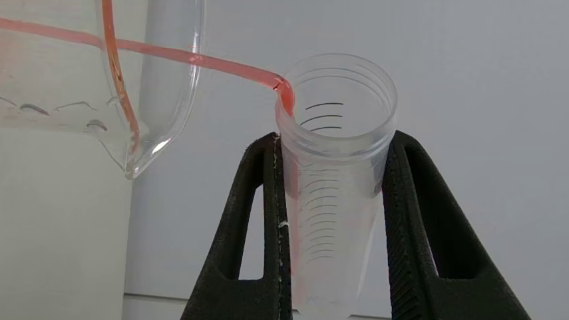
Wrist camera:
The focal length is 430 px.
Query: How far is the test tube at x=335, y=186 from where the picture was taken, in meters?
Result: 0.148 meters
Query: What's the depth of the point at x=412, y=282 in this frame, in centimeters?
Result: 10.4 centimeters
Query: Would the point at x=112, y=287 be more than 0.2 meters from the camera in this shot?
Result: yes
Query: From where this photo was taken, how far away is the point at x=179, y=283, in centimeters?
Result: 40.4 centimeters
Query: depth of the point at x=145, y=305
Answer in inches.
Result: 15.9 inches
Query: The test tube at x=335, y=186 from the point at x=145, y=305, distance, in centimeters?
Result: 32.1 centimeters
